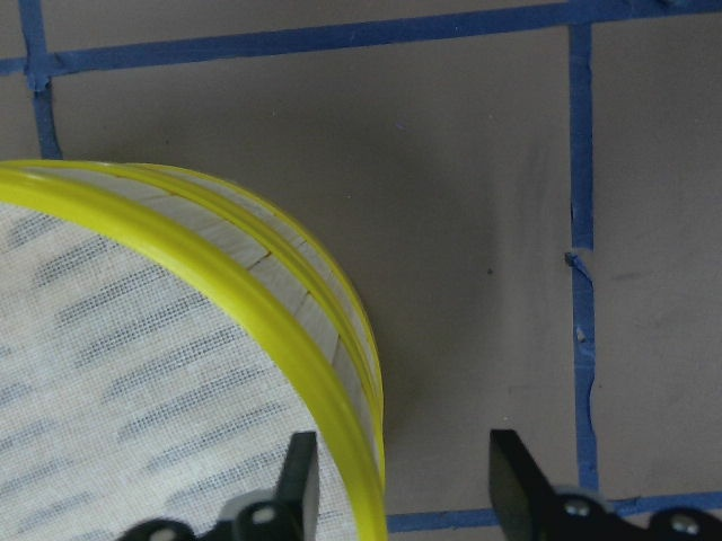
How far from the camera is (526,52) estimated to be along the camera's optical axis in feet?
0.75

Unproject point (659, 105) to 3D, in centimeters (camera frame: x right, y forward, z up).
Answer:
(13.1, 23.1, 7.3)

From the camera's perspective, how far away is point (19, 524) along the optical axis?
0.574 ft

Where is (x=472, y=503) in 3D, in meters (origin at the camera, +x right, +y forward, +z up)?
(0.055, 0.266, -0.118)

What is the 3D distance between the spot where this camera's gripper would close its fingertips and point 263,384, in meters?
0.05

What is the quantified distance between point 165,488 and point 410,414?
123 mm

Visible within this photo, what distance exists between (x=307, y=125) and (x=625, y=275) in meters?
0.16

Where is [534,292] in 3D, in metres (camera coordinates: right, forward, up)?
(0.080, 0.247, -0.010)

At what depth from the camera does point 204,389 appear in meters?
0.17

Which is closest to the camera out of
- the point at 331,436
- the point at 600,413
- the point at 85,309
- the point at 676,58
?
the point at 331,436

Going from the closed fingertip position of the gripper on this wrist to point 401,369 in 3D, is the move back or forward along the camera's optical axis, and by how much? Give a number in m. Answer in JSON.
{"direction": "forward", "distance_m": 0.094}

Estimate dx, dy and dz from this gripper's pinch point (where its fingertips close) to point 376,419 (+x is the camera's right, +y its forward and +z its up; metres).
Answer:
(-0.008, 0.001, 0.012)

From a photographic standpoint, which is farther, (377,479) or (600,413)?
(600,413)

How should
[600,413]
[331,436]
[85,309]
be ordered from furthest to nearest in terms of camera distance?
[600,413], [85,309], [331,436]

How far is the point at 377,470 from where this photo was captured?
13.1cm

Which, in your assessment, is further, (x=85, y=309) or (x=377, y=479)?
(x=85, y=309)

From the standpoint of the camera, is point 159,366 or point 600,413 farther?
point 600,413

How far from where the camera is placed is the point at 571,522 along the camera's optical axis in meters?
0.10

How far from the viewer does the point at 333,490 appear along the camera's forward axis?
162mm

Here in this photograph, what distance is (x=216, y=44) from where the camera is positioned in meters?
0.23

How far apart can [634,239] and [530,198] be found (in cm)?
5.2

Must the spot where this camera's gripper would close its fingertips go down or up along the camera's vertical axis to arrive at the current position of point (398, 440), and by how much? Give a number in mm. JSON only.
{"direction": "down", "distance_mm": 27}

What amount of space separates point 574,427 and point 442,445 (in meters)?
0.07

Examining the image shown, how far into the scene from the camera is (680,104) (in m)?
0.23

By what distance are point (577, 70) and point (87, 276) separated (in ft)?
0.69

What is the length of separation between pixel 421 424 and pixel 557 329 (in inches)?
3.16

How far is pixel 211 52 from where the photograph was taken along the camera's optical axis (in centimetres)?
23.2
